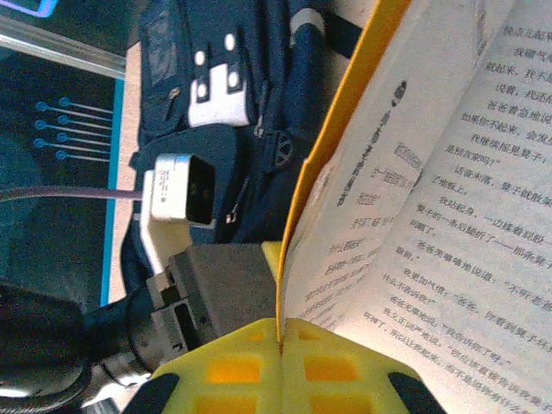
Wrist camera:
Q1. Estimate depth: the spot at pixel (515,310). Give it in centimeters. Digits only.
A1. 18.5

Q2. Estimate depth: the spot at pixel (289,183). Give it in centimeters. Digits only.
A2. 26.1

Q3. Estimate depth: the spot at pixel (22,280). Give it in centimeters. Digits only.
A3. 68.2

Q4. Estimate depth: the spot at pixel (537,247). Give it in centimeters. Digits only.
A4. 17.9

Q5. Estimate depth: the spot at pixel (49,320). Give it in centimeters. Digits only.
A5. 17.2

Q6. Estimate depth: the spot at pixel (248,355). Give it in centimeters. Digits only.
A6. 7.1

